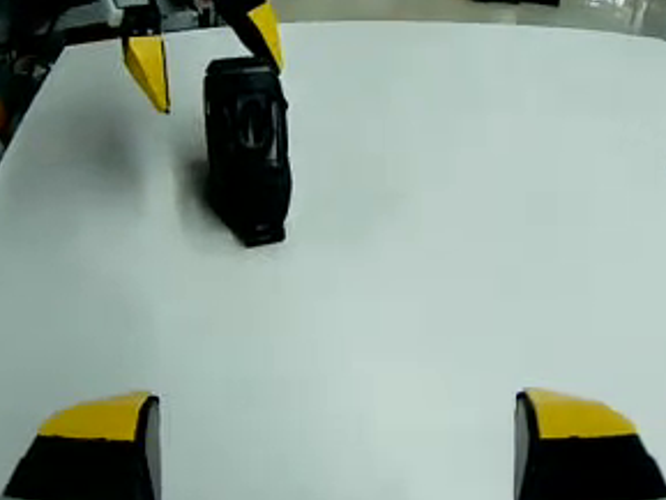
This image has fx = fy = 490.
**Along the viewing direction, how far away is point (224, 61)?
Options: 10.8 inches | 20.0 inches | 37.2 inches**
10.8 inches

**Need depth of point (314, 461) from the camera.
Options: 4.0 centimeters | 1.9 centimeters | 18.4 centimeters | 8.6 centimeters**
18.4 centimeters

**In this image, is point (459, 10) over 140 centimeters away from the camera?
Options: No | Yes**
Yes

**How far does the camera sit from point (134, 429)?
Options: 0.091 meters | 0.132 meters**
0.091 meters

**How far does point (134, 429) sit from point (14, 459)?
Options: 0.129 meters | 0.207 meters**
0.129 meters

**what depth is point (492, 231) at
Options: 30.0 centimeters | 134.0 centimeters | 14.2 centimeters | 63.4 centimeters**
30.0 centimeters

